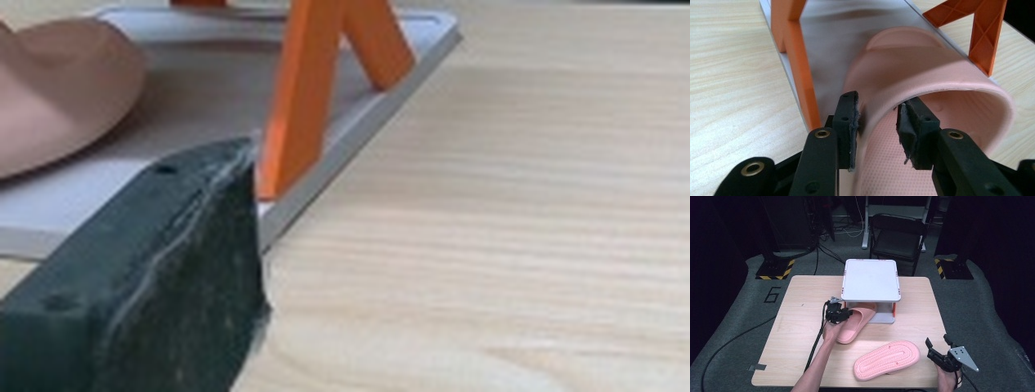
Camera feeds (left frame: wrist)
The scene depth at point (264, 378) is 25.2cm.
Measured point to point, point (264, 378) and point (501, 341) are 6.6cm apart.
Point (321, 248) sits deeper in the scene than point (82, 369), by 23.6cm.
